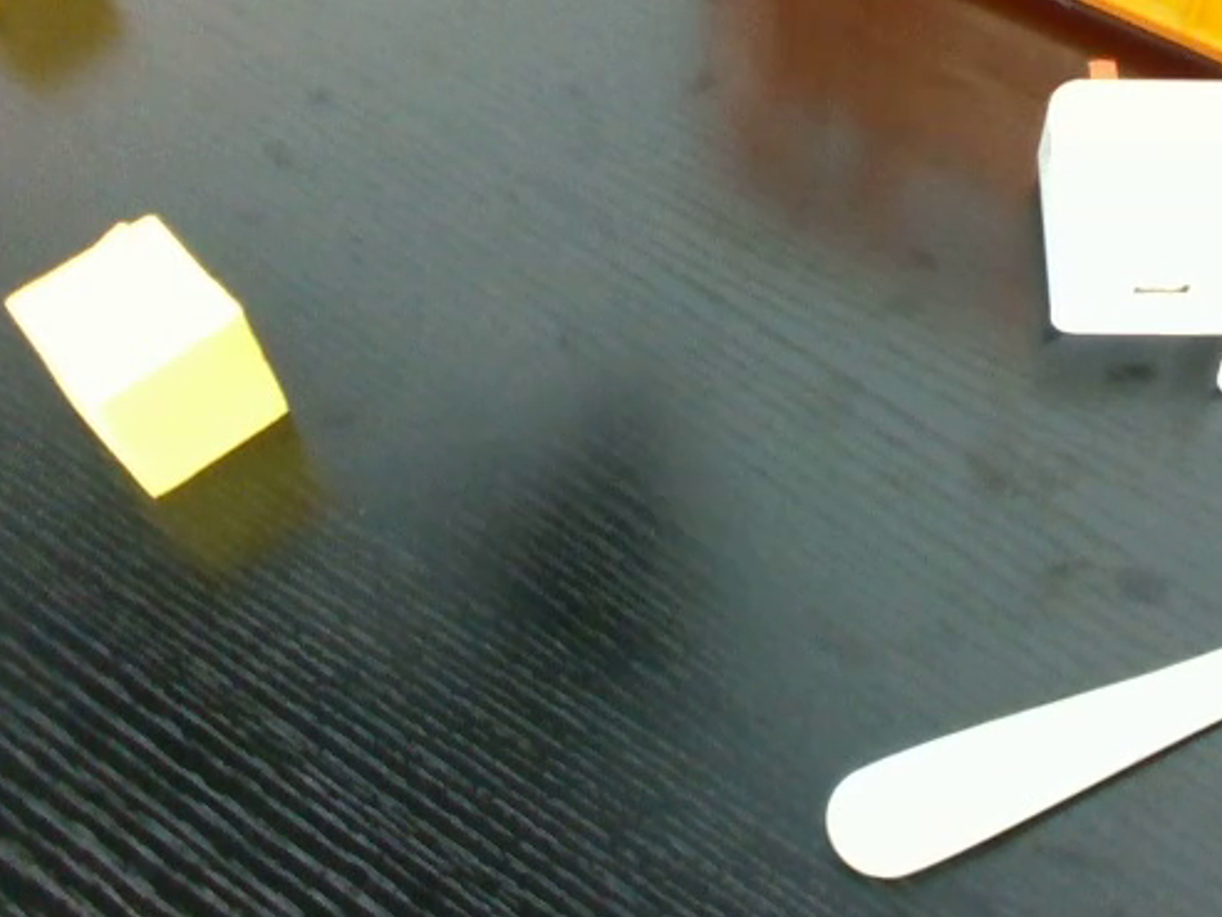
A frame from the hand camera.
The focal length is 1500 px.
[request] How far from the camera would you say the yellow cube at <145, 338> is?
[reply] Depth: 31.0 cm.
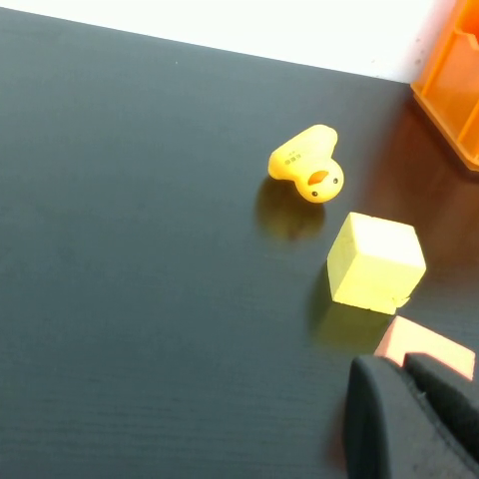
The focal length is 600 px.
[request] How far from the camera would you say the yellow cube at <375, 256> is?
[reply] Depth: 30.6 cm.
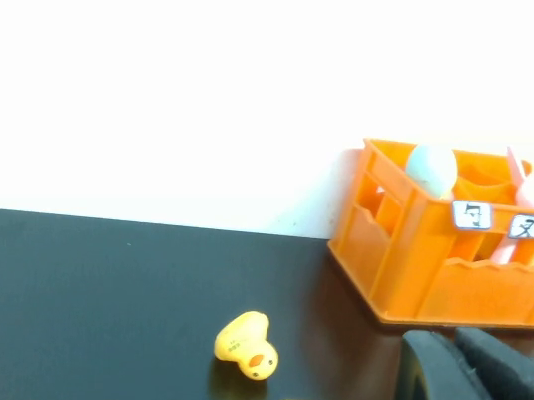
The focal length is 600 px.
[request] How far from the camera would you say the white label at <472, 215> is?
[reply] Depth: 50.6 cm.
